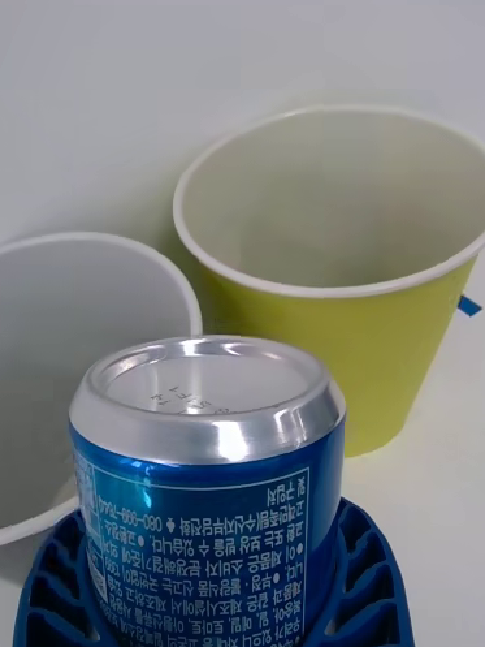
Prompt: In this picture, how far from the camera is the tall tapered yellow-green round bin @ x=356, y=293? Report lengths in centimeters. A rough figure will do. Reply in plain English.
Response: From the lens, the tall tapered yellow-green round bin @ x=356, y=293 is about 27 cm away.

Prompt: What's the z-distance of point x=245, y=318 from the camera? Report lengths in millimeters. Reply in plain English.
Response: Point x=245, y=318 sits 322 mm from the camera.

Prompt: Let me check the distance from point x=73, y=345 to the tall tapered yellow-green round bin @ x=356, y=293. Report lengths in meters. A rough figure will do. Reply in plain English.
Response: The distance separating point x=73, y=345 and the tall tapered yellow-green round bin @ x=356, y=293 is roughly 0.22 m.

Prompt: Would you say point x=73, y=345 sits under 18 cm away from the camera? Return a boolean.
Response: false

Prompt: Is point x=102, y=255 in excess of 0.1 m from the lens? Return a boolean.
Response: true

